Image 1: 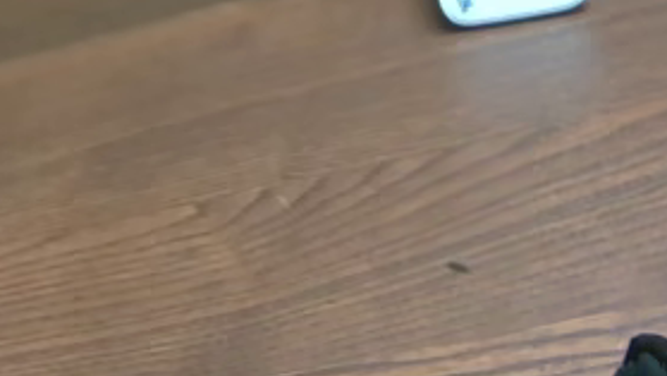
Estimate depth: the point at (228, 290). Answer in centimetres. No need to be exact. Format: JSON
{"estimate_cm": 35}
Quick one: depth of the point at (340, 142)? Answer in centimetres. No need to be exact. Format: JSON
{"estimate_cm": 43}
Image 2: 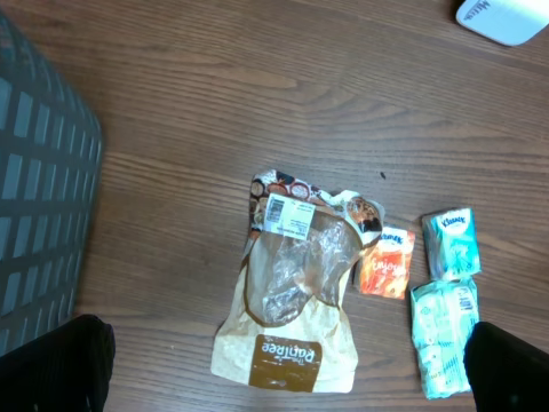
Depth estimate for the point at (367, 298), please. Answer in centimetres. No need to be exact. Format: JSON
{"estimate_cm": 42}
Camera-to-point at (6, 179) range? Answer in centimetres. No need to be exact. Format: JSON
{"estimate_cm": 22}
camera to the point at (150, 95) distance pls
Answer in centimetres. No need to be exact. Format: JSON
{"estimate_cm": 40}
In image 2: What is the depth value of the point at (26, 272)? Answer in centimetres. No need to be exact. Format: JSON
{"estimate_cm": 27}
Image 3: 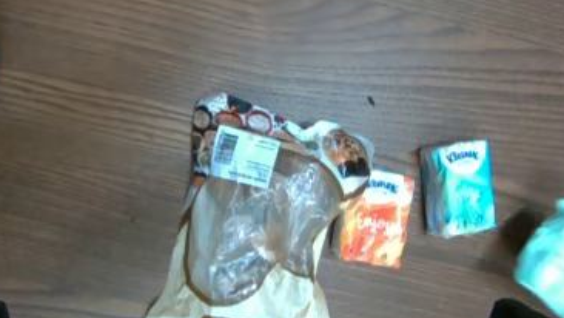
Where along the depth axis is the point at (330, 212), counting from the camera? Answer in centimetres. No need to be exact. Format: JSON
{"estimate_cm": 39}
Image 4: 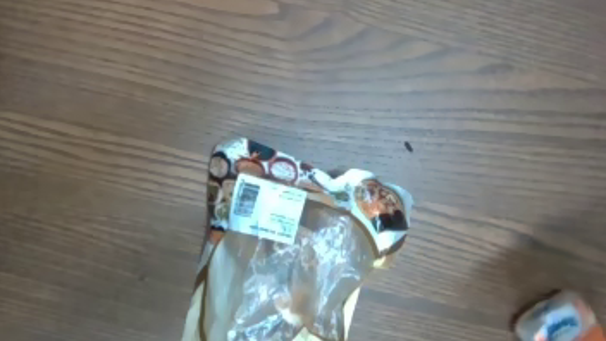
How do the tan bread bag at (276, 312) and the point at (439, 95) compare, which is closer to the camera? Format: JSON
{"estimate": "tan bread bag at (276, 312)"}
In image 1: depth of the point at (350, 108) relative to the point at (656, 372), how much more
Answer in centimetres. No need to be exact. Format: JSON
{"estimate_cm": 35}
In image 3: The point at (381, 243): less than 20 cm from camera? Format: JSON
{"estimate": false}
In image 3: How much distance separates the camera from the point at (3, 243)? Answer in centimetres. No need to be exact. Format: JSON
{"estimate_cm": 38}
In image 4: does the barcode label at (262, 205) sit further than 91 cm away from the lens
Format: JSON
{"estimate": false}
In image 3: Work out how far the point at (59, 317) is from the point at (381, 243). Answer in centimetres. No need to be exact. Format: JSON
{"estimate_cm": 26}
